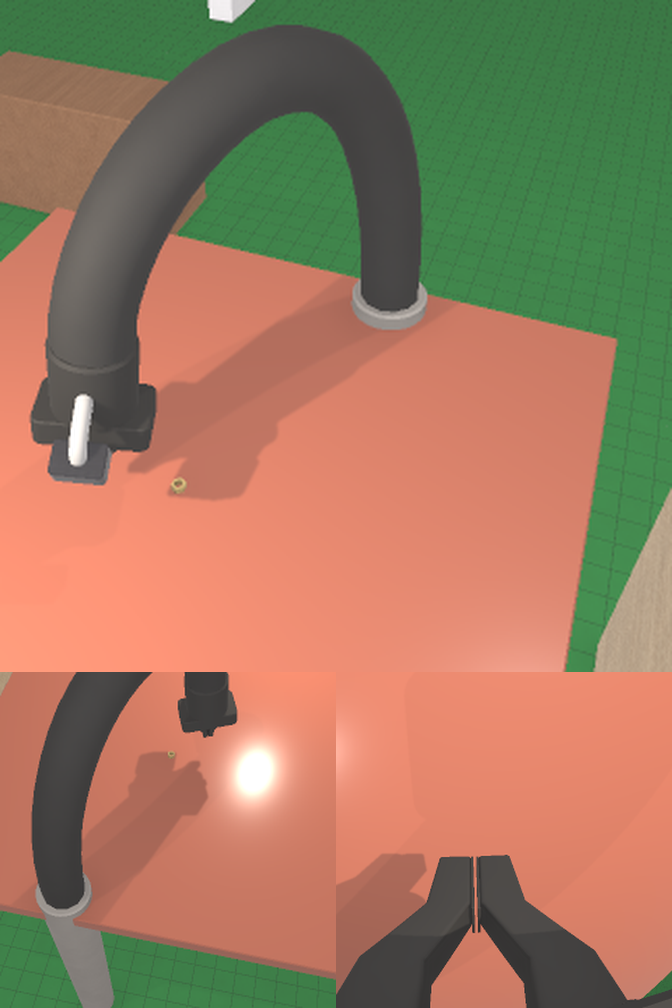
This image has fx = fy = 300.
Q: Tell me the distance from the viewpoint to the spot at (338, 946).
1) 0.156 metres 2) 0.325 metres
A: 1
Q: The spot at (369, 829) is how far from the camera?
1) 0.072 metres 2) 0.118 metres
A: 2
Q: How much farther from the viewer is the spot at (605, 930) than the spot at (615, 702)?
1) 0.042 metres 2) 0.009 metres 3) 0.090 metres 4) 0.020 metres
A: 3
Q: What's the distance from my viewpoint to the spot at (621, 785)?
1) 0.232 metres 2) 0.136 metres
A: 2
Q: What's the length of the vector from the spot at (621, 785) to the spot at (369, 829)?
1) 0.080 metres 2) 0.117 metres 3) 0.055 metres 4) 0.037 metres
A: 2
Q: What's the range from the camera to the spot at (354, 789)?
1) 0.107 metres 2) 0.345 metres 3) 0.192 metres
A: 1
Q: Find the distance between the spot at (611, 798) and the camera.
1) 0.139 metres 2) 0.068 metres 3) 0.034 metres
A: 1
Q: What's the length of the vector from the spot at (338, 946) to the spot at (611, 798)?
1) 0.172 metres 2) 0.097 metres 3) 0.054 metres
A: 1
